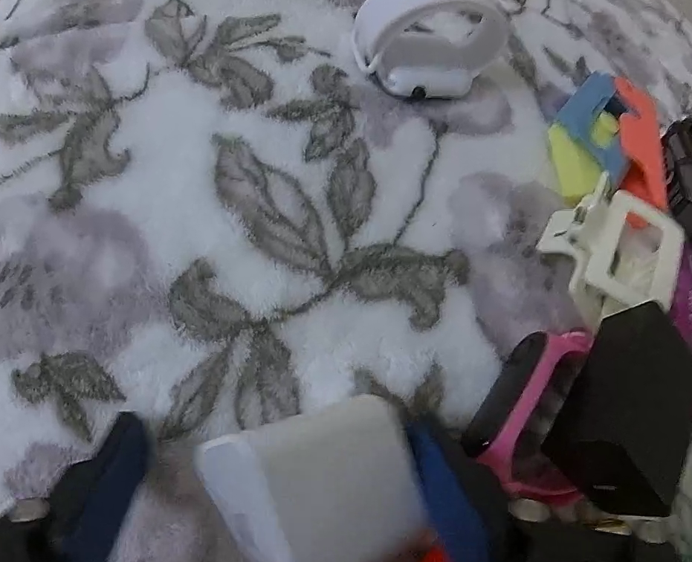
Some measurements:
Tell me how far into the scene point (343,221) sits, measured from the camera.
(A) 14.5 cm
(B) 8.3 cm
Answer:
A
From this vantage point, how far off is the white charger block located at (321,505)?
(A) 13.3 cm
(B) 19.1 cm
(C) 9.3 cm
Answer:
C
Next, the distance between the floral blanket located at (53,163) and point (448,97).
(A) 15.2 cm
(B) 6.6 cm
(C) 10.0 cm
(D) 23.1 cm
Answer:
A
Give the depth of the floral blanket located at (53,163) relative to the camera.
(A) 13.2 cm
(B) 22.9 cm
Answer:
A
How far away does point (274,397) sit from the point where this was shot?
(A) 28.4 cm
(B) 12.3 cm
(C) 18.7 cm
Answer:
B
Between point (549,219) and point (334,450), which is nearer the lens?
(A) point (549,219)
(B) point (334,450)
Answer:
B
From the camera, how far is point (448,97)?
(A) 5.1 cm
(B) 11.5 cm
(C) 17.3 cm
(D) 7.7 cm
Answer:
C
